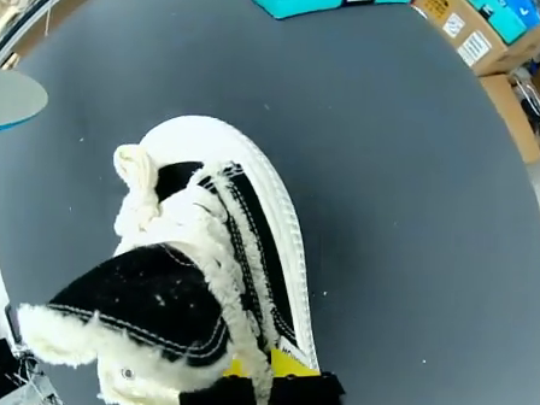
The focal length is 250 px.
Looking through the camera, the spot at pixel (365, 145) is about 0.204 metres away.
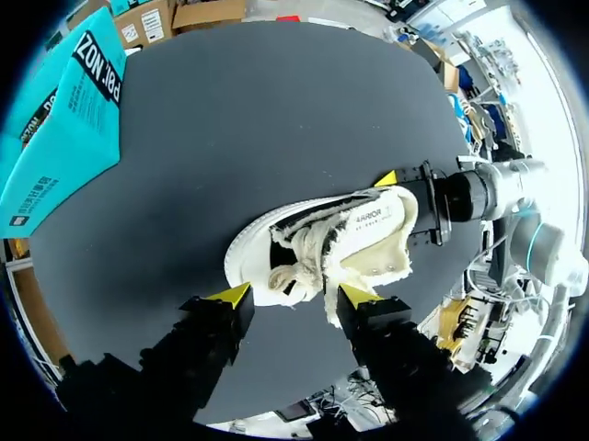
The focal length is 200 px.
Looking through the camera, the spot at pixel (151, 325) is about 0.176 metres away.
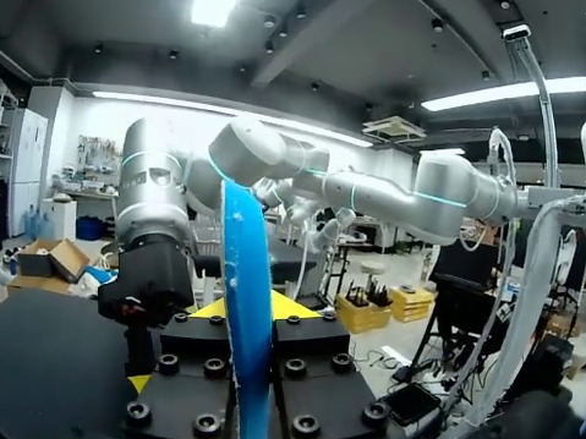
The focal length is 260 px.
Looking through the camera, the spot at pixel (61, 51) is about 2.457 metres away.
